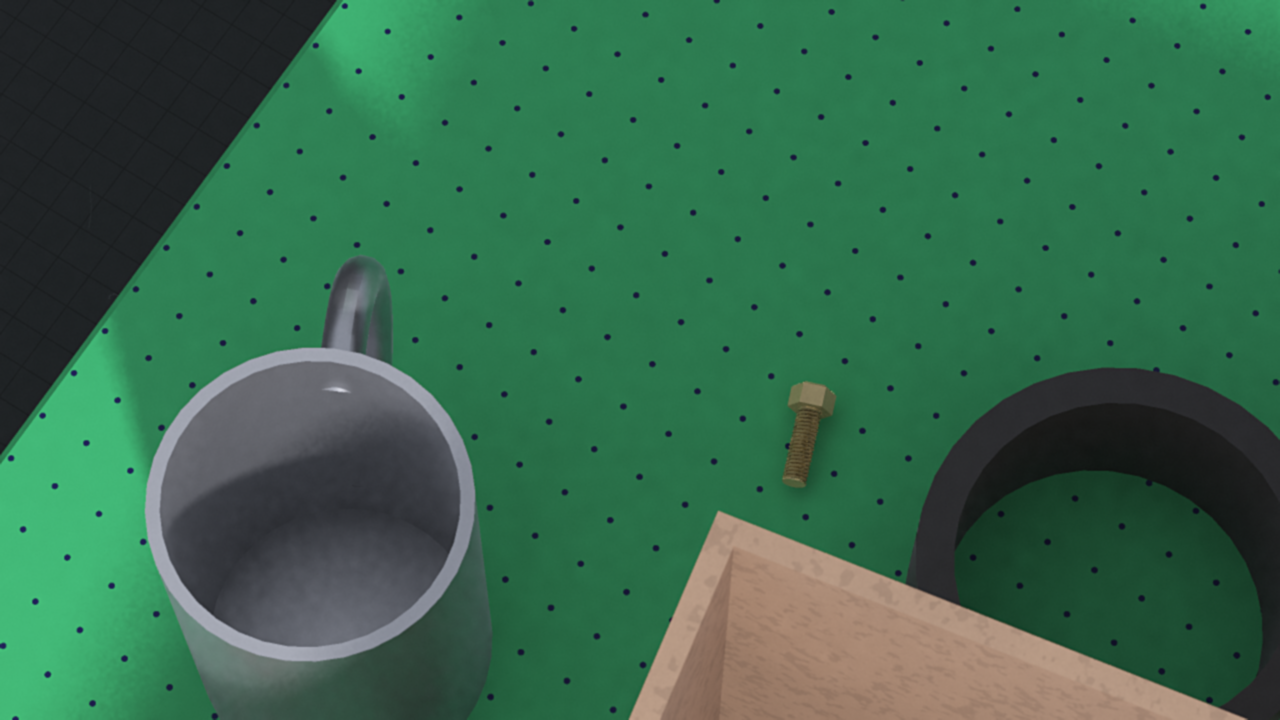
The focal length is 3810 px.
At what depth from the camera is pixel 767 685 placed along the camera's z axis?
0.740 meters

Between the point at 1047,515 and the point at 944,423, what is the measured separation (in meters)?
0.033

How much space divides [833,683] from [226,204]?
267 mm

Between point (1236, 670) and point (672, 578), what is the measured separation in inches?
5.24

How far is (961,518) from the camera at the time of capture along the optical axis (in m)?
0.864

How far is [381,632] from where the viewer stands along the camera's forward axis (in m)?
0.781

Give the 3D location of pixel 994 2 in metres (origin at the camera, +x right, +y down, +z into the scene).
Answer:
(0.088, -0.089, 0.946)

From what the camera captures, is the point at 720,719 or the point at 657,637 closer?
the point at 720,719

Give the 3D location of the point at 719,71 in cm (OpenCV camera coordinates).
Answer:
(2.0, -7.1, 93.9)

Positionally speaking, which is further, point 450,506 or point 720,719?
point 450,506

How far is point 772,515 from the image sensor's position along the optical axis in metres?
0.899

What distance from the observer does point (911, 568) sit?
2.822 feet

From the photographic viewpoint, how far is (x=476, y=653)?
0.854 m

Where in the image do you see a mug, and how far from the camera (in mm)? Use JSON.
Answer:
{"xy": [324, 531], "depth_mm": 893}

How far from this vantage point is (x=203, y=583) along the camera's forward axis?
865 millimetres

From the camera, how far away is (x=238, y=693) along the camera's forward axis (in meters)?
0.822

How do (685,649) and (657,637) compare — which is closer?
(685,649)

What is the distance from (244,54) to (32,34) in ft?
0.336
